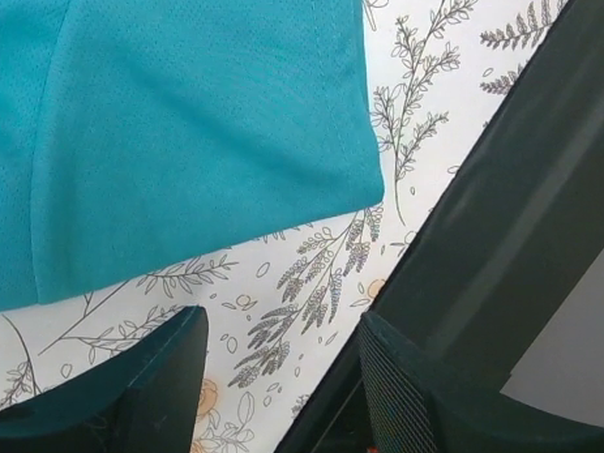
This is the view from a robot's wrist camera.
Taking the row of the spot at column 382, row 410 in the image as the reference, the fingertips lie above it.
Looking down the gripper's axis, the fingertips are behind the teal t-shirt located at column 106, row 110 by 6.4 centimetres.
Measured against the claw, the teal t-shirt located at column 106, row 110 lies left.
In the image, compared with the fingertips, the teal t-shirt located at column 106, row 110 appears higher.
